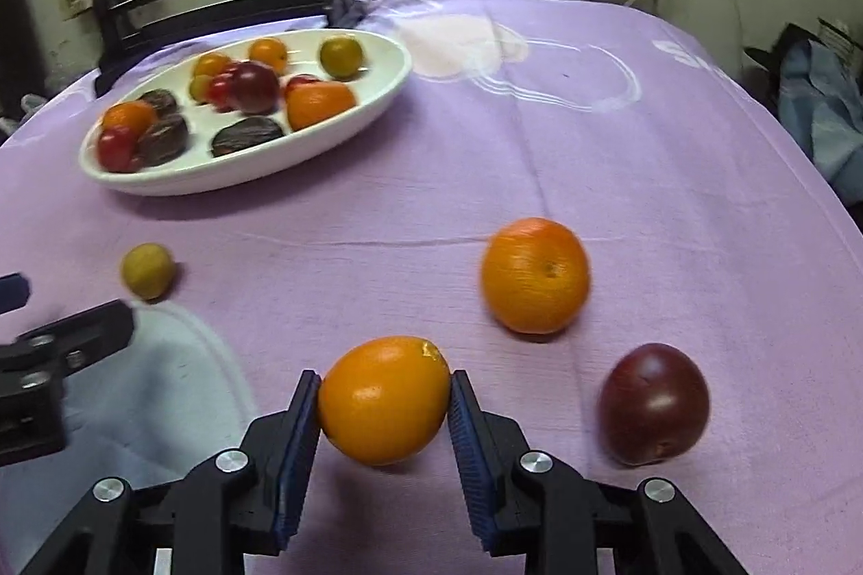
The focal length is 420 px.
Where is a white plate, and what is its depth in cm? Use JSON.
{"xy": [195, 172], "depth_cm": 19.4}
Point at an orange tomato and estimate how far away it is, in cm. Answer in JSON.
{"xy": [308, 104], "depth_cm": 22.4}
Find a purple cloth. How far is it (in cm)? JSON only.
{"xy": [590, 116], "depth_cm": 25.0}
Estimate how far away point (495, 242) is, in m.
0.154
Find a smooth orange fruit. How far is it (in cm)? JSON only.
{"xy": [384, 395], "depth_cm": 10.3}
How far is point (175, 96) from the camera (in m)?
0.310
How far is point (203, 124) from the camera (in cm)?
29.3
